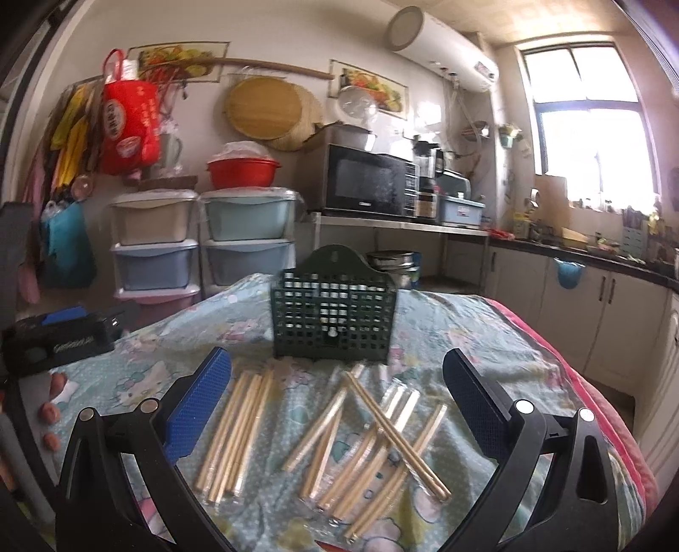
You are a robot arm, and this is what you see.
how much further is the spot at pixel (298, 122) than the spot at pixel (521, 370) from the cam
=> Approx. 0.812 m.
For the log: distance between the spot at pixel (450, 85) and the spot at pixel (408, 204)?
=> Approx. 1.205 m.
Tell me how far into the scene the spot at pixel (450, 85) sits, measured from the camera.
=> Approx. 1.373 m.
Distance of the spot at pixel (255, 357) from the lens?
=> Approx. 0.357 m.
